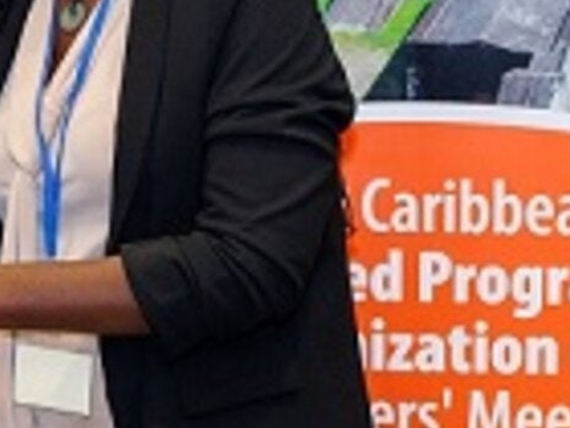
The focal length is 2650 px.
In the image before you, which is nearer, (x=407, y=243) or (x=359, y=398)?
(x=359, y=398)

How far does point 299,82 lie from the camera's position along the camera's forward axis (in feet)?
8.24

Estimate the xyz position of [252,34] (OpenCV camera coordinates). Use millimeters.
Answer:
(-31, -170, 2521)

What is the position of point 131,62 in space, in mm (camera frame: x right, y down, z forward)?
(-146, -144, 2527)

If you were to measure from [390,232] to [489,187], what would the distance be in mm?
146

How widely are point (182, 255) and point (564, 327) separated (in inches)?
49.5

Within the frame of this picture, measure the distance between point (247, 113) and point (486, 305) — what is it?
3.95ft

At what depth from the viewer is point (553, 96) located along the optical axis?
11.9 feet

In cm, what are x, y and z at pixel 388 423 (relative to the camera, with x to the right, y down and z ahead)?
(14, 29, 367)

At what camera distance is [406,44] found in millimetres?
3624

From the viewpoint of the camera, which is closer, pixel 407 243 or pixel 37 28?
pixel 37 28

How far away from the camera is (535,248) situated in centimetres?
363

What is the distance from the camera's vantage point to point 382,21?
3626 mm

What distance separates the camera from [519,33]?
142 inches

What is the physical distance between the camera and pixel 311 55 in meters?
2.54

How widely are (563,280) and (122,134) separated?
1.25 metres

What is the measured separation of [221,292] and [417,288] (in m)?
1.21

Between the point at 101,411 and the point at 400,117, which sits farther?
the point at 400,117

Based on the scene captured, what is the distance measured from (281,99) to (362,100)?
1.15 metres

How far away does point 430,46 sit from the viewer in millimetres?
3621

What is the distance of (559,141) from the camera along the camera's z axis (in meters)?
3.62
